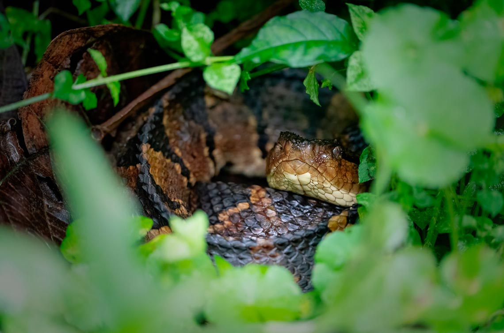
> How far do you reckon the plant stem @ (149, 72) is from the point at (268, 195)?
1) 0.097 meters
2) 0.150 meters
3) 0.063 meters
4) 0.041 meters
2) 0.150 meters
> Distance of the broad green leaf @ (301, 40) from camera < 0.61 meters?
1) Yes
2) No
1) Yes
> is the camera less than 0.25 meters away from the plant stem @ (149, 72)
1) Yes
2) No
2) No
> Please report the distance between the lens and the green leaf @ (406, 101).
1) 0.152 meters
2) 0.273 meters
3) 0.084 meters
4) 0.491 meters
2) 0.273 meters
> Depth to the point at (476, 256), please.
1) 0.091 meters
2) 0.158 meters
3) 0.273 meters
3) 0.273 meters
> Give the depth of the point at (268, 195) relative to the camera.
1) 0.673 meters
2) 0.977 meters
3) 0.464 meters
4) 1.416 meters
3) 0.464 meters
> Report the depth value at the point at (116, 162).
1) 0.941 meters
2) 0.475 meters
2) 0.475 meters
> How far do you reckon the green leaf @ (406, 101) is from the broad green leaf @ (301, 40)?
1) 0.021 meters
2) 0.033 meters
3) 0.084 meters
4) 0.053 meters
3) 0.084 meters
